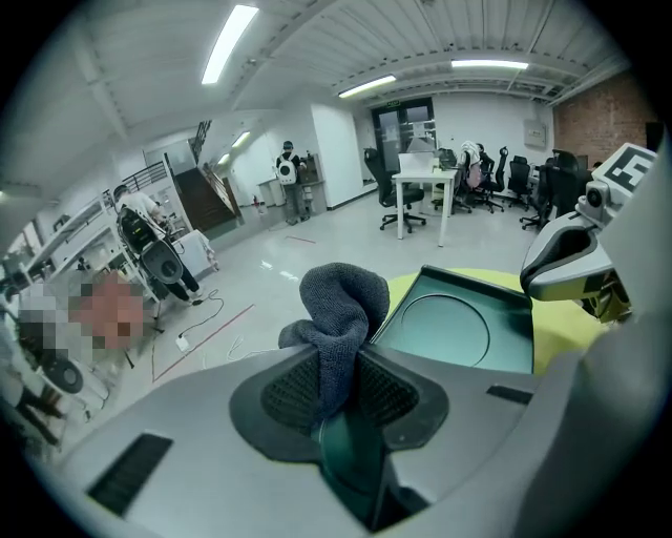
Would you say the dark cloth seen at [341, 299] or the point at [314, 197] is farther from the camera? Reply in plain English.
My answer is the point at [314, 197].
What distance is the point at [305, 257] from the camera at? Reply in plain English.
That's 1.99m.
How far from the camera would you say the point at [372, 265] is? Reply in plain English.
The depth is 1.60m.
